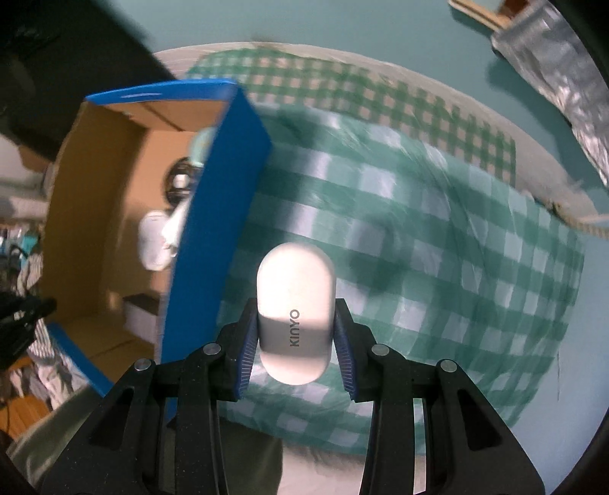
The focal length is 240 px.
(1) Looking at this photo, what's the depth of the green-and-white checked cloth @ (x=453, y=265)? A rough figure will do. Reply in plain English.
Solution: Looks like 202 mm.
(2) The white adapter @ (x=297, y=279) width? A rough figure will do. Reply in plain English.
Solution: Something like 34 mm.
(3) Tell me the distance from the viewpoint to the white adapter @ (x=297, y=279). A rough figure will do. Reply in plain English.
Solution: The depth is 98 mm.
